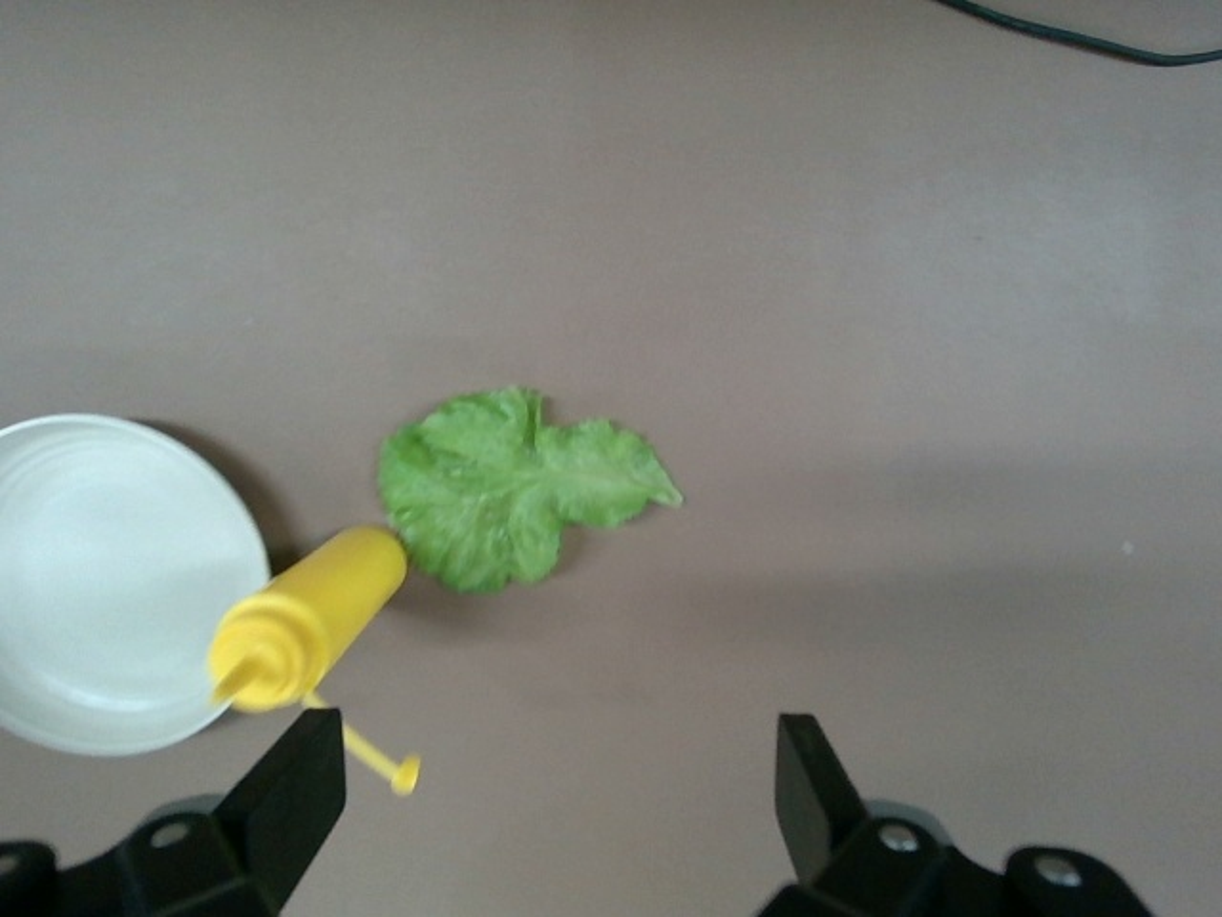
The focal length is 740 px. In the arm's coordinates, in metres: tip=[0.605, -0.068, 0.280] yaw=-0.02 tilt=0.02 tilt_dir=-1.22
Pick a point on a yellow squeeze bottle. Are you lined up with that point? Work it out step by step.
Yellow squeeze bottle: at (281, 639)
Where the gripper would land: (589, 506)
Offset right in the picture ≈ -0.121 m
Offset up in the picture ≈ -0.025 m
Picture right, in the arm's axes = (cos(yaw), sin(yaw)) = (cos(-0.02), sin(-0.02)) = (1.000, -0.020)
Picture up, in the arm's axes = (-sin(yaw), cos(yaw)) = (0.020, 1.000)
Move = offset right * picture right + offset up * picture up = -0.121 * (1.000, -0.020) + (-0.025) * (0.020, 1.000) = (-0.121, -0.023) m
New position = tip + move = (0.605, -0.068) + (-0.121, -0.023) = (0.484, -0.091) m
Length of the move = sqrt((-0.121)^2 + (-0.023)^2) = 0.123 m
Lined up (within 0.02 m)? 0.123 >= 0.02, so no
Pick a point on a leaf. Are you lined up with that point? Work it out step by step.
Leaf: at (482, 482)
Where the gripper would land: (589, 506)
Offset right in the picture ≈ -0.060 m
Offset up in the picture ≈ 0.015 m
Picture right, in the arm's axes = (cos(yaw), sin(yaw)) = (cos(-0.02), sin(-0.02)) = (1.000, -0.020)
Picture up, in the arm's axes = (-sin(yaw), cos(yaw)) = (0.020, 1.000)
Move = offset right * picture right + offset up * picture up = -0.060 * (1.000, -0.020) + 0.015 * (0.020, 1.000) = (-0.060, 0.016) m
New position = tip + move = (0.605, -0.068) + (-0.060, 0.016) = (0.545, -0.052) m
Length of the move = sqrt((-0.060)^2 + 0.016^2) = 0.062 m
Lined up (within 0.02 m)? 0.062 >= 0.02, so no
